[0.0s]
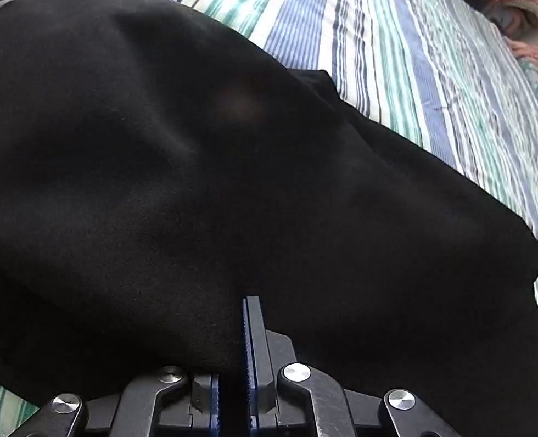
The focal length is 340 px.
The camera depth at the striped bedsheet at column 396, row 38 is 45.4cm.
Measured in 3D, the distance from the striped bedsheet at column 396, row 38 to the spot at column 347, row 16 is 11.0cm.
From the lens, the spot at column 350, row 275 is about 16.1cm away.
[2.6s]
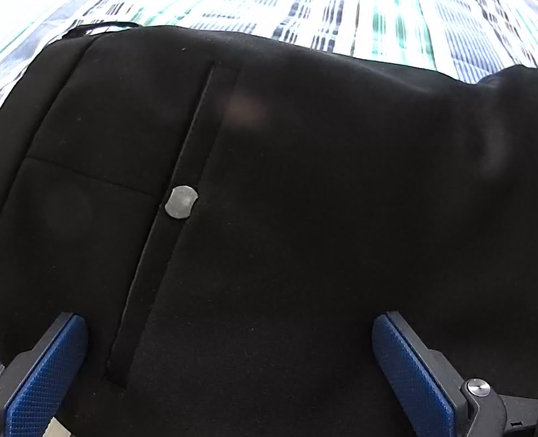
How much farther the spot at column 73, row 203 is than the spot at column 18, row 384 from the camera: 4.5cm.
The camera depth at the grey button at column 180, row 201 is 10.7cm.
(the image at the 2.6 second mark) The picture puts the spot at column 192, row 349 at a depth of 9.1cm.
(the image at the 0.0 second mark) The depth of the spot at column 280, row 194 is 15.8cm.
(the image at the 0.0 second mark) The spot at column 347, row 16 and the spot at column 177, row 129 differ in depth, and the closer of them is the spot at column 177, row 129.
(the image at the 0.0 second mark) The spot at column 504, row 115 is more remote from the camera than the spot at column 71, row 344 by 53.5cm.
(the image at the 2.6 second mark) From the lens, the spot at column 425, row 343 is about 9.8cm away.
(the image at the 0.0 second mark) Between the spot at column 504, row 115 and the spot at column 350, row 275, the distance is 77.0cm.
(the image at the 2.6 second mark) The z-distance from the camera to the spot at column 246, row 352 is 9.2cm.
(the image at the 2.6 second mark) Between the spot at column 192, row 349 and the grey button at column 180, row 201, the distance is 4.7cm.
